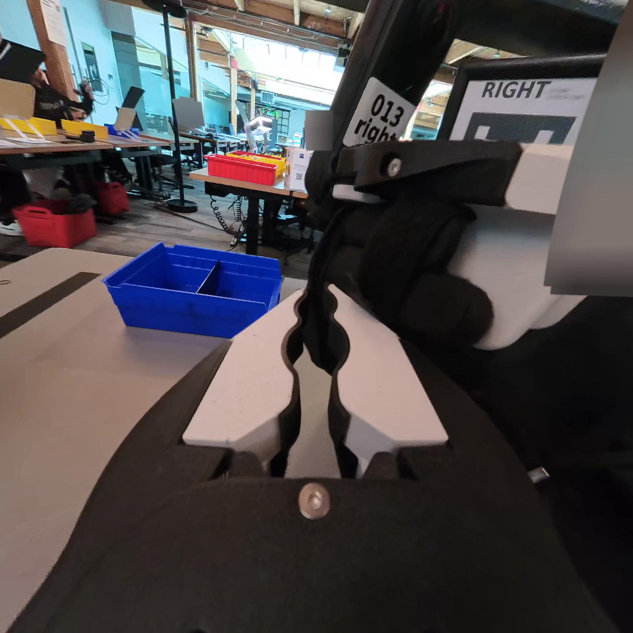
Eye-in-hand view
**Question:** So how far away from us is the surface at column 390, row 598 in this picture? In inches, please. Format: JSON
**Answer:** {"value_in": 1.5}

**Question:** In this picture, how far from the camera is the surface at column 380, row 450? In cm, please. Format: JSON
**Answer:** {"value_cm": 6.4}

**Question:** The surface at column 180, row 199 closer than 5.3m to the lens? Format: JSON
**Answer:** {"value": true}

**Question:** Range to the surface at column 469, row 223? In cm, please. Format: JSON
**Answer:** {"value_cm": 8.9}

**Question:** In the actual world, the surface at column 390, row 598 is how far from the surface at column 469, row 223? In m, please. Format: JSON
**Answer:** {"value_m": 0.096}

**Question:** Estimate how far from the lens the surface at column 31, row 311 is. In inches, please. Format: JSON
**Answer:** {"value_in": 20.1}

